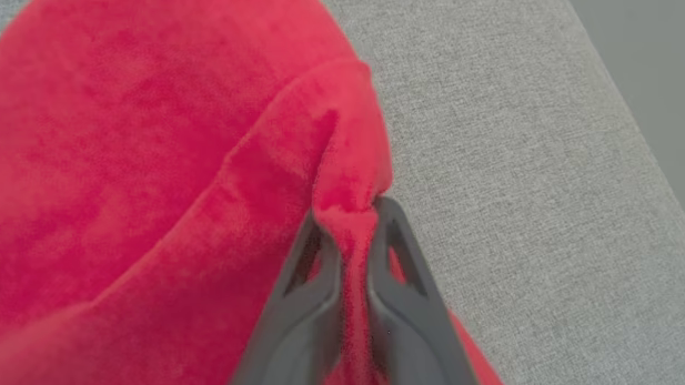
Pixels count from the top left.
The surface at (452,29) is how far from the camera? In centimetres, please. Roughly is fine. I'd say 26cm.
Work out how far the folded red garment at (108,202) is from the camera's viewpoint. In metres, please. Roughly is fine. Looks like 0.14m.
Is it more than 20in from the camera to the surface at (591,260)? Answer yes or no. No.
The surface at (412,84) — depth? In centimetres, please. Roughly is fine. Depth: 24cm.
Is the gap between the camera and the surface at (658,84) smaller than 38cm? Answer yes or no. No.
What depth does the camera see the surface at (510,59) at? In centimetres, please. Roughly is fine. 26cm.
